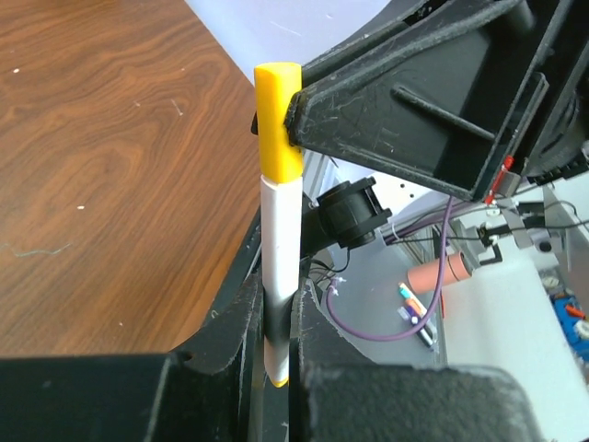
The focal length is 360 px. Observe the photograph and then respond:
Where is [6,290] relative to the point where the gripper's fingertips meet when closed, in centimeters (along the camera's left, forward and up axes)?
(20.4, 10.8, -2.4)

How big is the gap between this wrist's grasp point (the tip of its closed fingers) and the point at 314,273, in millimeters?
429

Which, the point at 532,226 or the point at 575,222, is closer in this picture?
the point at 575,222

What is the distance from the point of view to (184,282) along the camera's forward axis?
1.245 ft

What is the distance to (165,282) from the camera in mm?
361

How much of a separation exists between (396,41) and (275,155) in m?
0.049

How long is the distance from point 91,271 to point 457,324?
9.442 ft

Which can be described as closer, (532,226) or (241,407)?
(241,407)

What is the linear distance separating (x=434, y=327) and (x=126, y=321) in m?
0.724

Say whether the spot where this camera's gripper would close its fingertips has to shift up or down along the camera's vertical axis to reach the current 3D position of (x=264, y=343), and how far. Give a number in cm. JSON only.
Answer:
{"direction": "down", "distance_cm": 1.8}

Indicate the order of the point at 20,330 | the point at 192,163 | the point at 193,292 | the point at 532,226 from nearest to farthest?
the point at 20,330 → the point at 193,292 → the point at 192,163 → the point at 532,226

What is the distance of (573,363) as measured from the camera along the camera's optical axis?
2119mm

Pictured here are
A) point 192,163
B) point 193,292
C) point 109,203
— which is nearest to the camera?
point 109,203

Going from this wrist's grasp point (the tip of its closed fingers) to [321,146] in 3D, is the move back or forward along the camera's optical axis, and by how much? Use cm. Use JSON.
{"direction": "back", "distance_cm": 5.2}

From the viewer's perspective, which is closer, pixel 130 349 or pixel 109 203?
pixel 130 349

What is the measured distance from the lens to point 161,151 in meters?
0.428

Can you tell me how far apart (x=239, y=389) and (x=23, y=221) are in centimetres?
28.6

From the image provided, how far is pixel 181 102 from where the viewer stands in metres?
0.493

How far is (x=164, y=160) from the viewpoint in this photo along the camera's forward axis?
1.397 ft

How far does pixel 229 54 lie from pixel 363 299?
0.541m

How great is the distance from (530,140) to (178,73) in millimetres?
496

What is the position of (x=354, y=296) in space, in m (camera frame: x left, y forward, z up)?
(-0.097, 0.642, -0.129)

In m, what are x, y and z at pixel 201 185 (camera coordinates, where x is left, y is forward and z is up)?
(0.127, 0.458, 0.049)

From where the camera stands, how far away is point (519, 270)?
271.2 centimetres

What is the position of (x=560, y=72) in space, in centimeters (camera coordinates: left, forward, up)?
(-9.4, 12.8, 5.5)

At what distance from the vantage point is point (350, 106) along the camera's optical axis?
9.7cm

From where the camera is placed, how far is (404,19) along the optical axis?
119 millimetres
